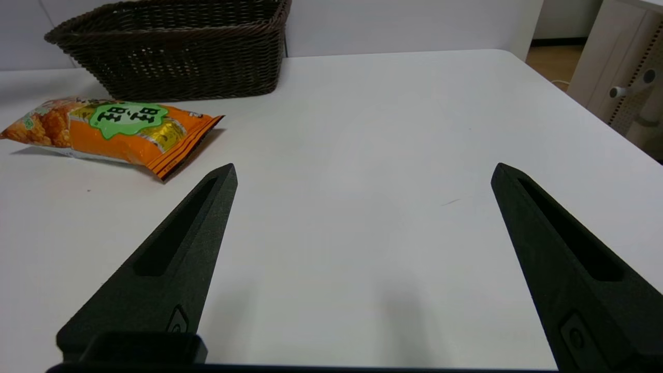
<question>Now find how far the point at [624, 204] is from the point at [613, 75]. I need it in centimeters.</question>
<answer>113.1 centimeters</answer>
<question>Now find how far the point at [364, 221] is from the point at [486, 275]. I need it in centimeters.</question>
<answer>10.2 centimeters</answer>
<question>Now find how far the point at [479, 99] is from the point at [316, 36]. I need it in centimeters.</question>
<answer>31.7 centimeters</answer>
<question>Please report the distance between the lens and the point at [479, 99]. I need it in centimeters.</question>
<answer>46.4 centimeters</answer>
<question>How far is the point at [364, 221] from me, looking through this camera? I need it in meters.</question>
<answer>0.291 meters</answer>
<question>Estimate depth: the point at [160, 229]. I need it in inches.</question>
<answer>3.9 inches</answer>
